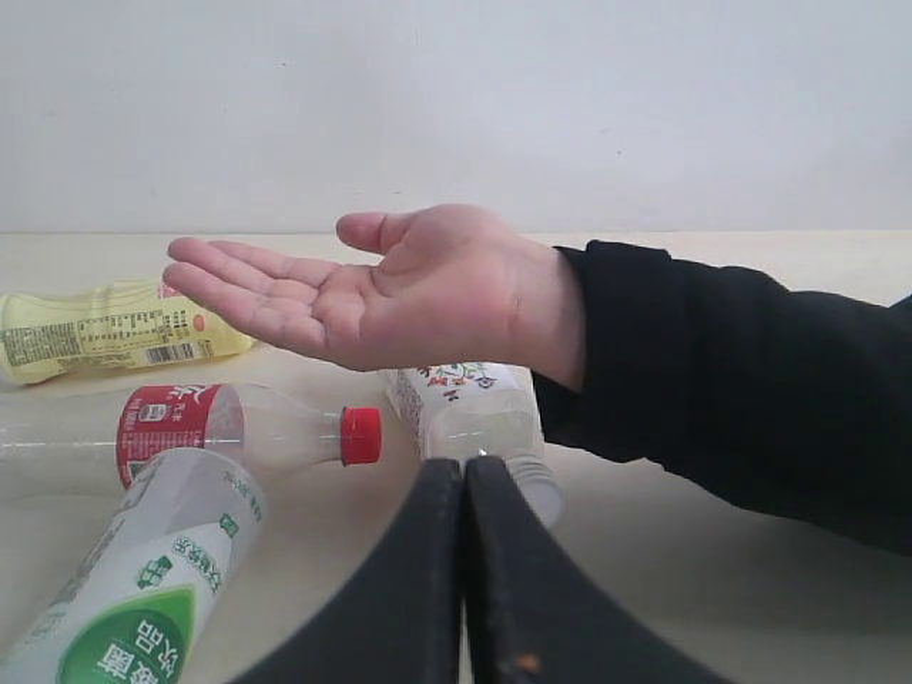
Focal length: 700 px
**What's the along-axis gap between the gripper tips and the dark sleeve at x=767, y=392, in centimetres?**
about 11.9 cm

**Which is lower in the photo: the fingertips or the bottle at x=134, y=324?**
the fingertips

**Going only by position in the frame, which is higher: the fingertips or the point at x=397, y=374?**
the point at x=397, y=374

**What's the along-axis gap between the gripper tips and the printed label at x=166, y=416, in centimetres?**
about 21.0 cm

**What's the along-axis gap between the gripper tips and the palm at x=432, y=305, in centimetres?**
about 13.6 cm

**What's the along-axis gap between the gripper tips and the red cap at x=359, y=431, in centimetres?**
about 21.7 cm

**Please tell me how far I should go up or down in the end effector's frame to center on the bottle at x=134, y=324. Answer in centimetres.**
9.8 cm down

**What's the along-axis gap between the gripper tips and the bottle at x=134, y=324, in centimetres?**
about 34.2 cm

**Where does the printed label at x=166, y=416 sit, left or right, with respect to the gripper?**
left

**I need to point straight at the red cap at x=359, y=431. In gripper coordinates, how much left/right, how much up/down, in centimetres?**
4.8 cm to the left, 10.9 cm down

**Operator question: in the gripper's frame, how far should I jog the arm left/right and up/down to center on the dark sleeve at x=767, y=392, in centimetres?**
10.9 cm to the right, 3.8 cm down

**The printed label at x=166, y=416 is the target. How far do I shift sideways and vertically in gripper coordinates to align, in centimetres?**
14.2 cm to the left, 9.6 cm down

